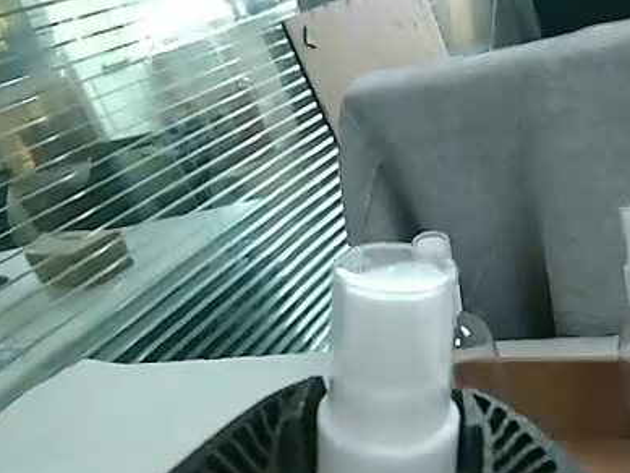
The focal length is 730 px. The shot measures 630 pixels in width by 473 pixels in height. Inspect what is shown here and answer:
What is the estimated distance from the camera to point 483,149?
1.612ft

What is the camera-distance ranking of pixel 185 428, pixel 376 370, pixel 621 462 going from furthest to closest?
pixel 185 428
pixel 621 462
pixel 376 370

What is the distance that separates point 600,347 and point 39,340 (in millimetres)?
675

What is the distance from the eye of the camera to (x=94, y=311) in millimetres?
976

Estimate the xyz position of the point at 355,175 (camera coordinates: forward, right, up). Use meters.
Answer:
(0.569, 0.031, 0.047)

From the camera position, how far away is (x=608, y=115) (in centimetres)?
44.3

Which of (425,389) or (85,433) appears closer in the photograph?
(425,389)

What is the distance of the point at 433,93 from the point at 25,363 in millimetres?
623

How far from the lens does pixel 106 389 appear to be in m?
0.730

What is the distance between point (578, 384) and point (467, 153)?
187 millimetres

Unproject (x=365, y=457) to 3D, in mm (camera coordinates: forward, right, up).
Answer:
(116, 8, -36)

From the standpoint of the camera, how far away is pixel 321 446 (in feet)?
0.395

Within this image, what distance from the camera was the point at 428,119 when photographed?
506 mm

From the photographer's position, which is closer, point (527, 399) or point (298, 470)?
point (298, 470)

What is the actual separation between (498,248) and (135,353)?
635 millimetres

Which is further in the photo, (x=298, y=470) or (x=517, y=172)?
(x=517, y=172)

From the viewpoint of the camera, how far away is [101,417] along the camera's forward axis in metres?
0.682

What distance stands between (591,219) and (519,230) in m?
0.053

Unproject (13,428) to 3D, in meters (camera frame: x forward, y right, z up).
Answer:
(0.731, -0.287, -0.185)

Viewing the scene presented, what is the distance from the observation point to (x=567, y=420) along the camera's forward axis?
391mm

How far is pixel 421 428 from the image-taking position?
11.5 cm

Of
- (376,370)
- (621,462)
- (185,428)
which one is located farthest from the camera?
(185,428)
